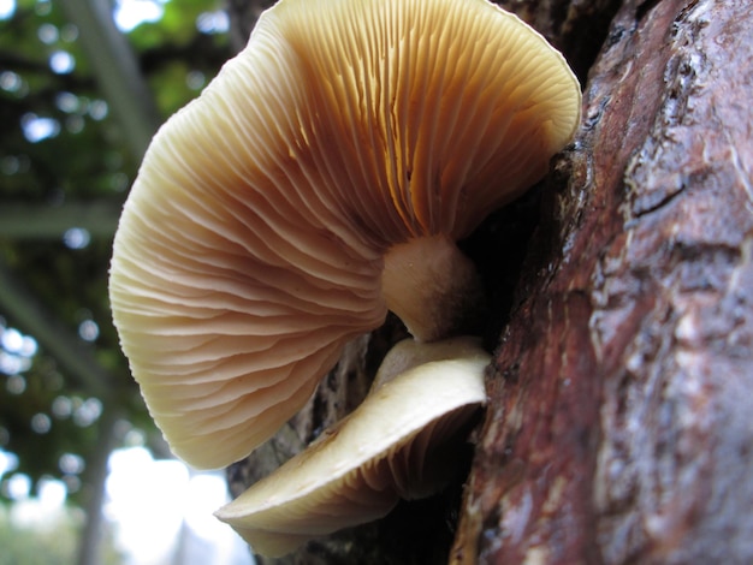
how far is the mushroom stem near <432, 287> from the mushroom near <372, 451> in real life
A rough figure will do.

Around 3 cm

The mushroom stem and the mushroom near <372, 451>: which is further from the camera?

The mushroom stem

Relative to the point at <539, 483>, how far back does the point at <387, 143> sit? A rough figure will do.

Around 3 cm

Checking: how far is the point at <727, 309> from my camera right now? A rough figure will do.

Around 9 cm

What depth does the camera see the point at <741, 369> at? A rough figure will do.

Around 9 cm

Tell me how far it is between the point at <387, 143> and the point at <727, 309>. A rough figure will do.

Around 5 cm

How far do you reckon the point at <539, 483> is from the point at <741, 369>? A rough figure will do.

Around 2 cm

